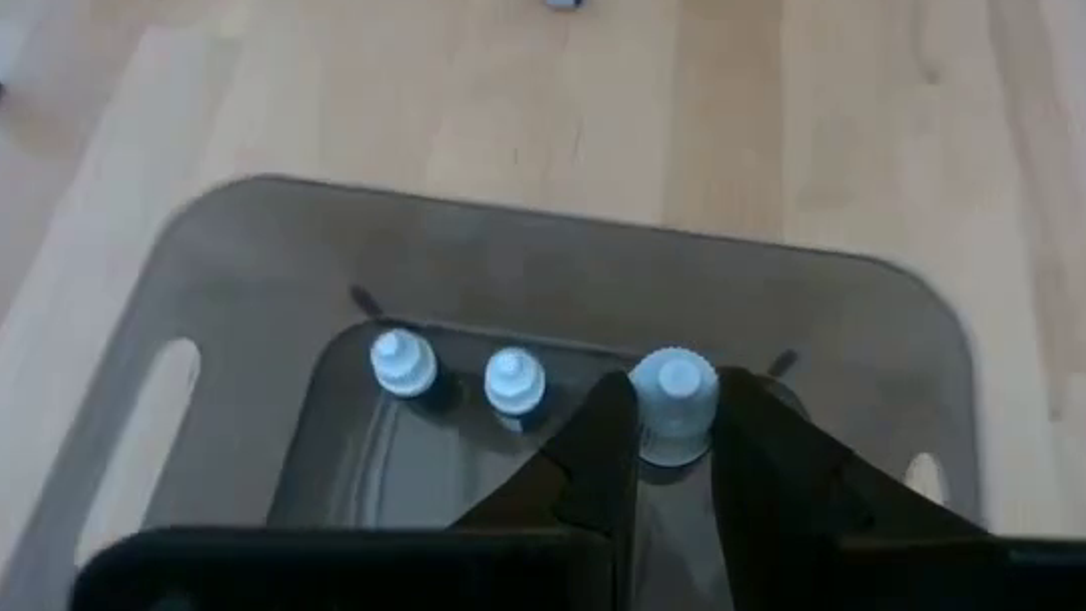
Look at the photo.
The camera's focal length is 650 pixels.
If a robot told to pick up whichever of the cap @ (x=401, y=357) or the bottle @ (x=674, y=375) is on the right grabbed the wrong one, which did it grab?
The cap

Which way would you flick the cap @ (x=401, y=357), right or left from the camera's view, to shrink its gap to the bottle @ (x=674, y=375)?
Right

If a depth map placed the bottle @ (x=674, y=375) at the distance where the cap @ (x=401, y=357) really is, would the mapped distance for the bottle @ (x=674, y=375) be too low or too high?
Too high

